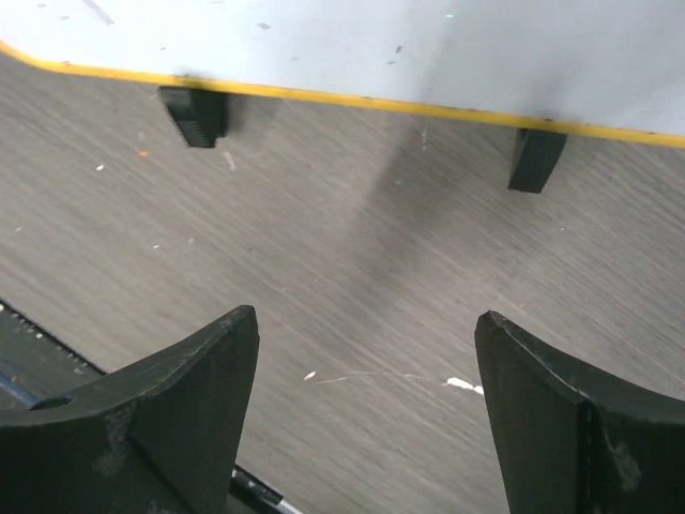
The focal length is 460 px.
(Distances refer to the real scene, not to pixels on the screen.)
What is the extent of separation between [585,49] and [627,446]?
11.2 centimetres

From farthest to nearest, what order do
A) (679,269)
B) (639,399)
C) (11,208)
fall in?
(11,208), (679,269), (639,399)

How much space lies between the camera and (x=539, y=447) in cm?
9.2

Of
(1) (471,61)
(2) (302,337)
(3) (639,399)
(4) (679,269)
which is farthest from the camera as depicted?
(2) (302,337)

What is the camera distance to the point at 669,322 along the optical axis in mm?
196

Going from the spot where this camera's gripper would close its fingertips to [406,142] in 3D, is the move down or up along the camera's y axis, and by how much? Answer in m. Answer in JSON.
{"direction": "up", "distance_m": 0.070}

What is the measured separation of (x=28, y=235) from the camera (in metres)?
0.286

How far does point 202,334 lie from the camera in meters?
0.121

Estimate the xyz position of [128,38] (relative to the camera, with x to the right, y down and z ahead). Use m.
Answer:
(-0.079, -0.081, 0.177)

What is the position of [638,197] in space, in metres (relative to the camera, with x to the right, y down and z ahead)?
(0.123, -0.025, 0.183)

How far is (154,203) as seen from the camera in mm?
252

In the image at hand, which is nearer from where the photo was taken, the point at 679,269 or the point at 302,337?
the point at 679,269

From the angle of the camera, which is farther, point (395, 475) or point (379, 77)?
point (395, 475)

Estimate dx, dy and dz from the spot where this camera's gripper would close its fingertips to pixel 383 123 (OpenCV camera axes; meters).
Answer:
(0.010, -0.078, 0.053)

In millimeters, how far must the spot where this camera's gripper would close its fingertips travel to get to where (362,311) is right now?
91

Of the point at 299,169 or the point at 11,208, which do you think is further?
the point at 11,208

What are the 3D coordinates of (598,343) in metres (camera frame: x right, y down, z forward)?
(0.121, 0.041, 0.209)

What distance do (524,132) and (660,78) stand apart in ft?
0.159

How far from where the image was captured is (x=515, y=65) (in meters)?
0.140

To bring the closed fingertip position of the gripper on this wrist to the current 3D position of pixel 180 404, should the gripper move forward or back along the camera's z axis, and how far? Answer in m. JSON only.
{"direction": "back", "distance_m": 0.056}

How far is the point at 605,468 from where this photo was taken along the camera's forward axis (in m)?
0.065

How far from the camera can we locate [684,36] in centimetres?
11.4

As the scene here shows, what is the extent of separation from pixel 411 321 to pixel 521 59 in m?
0.135

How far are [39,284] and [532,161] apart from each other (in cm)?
29.4

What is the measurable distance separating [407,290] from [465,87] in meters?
0.104

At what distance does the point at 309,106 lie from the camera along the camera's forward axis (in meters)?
0.209

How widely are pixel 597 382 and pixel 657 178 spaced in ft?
0.444
